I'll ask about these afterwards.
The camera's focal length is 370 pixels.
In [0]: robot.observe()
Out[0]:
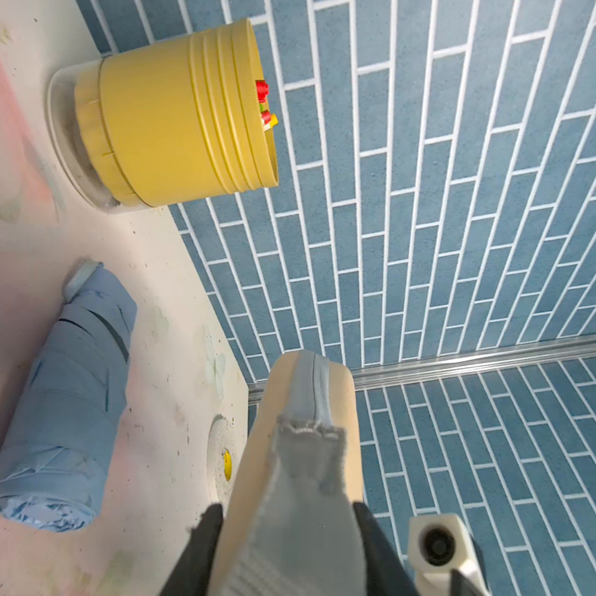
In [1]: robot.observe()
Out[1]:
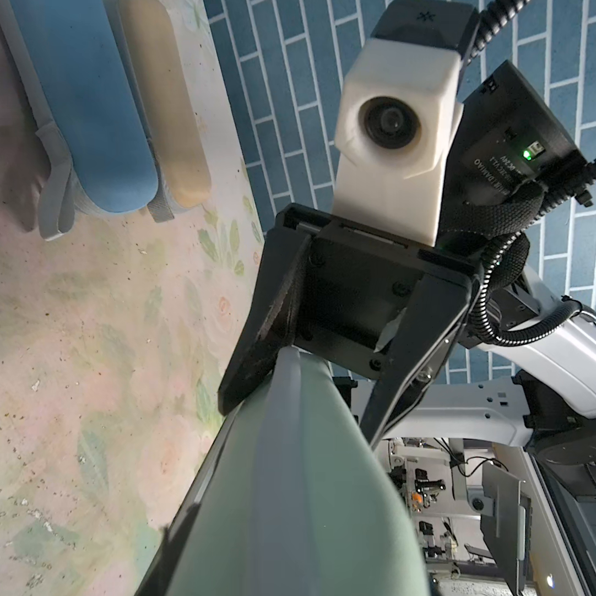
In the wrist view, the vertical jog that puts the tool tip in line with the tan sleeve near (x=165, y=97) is 88 mm up.
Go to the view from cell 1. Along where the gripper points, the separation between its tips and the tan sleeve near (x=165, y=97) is 311 mm.
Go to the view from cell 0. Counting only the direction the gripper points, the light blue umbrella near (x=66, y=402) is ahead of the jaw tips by 92 mm.
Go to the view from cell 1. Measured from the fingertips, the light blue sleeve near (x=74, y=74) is 273 mm away.
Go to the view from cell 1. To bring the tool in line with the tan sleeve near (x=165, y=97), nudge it left.
